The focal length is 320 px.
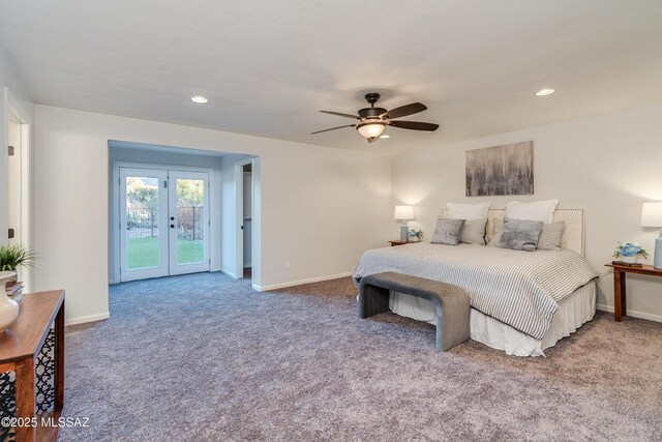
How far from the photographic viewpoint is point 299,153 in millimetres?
5172

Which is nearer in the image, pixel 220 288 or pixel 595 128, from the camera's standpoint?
pixel 595 128

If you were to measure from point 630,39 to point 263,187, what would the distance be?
4.10 meters

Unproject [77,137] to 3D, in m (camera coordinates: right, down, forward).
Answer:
(-2.77, -0.91, 3.47)

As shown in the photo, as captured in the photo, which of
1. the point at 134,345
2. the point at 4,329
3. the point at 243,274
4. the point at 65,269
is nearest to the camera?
the point at 4,329

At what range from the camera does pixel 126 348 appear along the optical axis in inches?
113

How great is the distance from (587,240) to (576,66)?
239cm

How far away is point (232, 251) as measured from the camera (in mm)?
5934

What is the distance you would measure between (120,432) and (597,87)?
14.6ft

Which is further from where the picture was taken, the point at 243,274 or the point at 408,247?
the point at 243,274

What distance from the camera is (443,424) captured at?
6.05ft

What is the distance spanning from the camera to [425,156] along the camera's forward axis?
5.68 meters

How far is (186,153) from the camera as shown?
592cm

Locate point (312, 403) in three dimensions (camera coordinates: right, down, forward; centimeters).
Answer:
(-12, 117, 205)

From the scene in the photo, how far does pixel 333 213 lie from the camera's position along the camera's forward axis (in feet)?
18.4

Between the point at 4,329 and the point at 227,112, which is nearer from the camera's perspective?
the point at 4,329

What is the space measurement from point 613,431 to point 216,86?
12.0 feet

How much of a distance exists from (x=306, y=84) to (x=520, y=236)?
10.00ft

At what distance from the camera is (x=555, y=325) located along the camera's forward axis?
2871 millimetres

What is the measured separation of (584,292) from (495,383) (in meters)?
1.96

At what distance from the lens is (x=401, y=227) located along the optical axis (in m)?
5.70

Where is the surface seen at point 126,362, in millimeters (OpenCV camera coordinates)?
(-1661, 1152, 2592)

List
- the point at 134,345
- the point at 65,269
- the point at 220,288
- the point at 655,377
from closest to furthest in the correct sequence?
the point at 655,377
the point at 134,345
the point at 65,269
the point at 220,288
